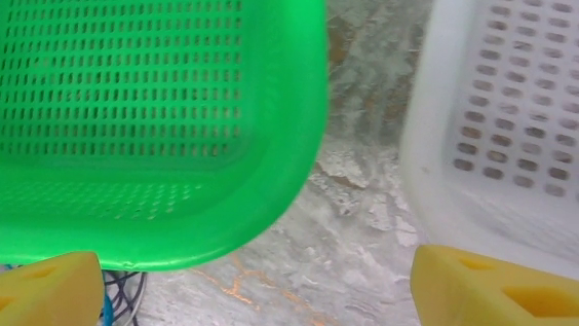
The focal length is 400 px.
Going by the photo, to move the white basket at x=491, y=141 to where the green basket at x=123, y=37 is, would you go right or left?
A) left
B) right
A)
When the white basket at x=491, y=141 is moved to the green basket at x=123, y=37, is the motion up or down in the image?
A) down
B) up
B)
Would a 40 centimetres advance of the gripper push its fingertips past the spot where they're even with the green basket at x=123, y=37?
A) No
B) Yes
B)
